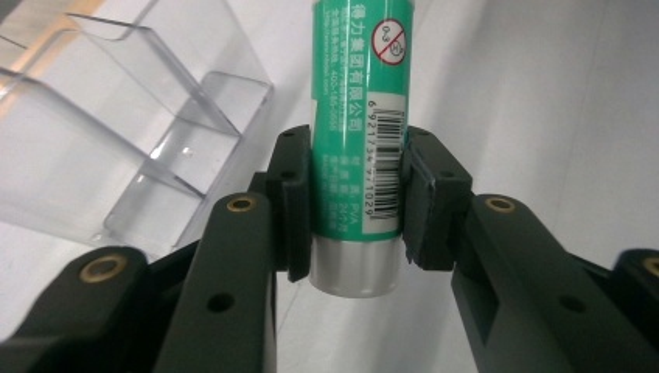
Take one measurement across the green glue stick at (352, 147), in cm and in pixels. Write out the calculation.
Physical span ≈ 2.4 cm
Opposite edges: (312, 145), (401, 150)
Span in the image = √((401 − 312)² + (150 − 145)²) = 89 px
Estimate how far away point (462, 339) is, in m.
0.131
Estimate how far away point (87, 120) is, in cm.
12.0
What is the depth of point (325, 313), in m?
0.148
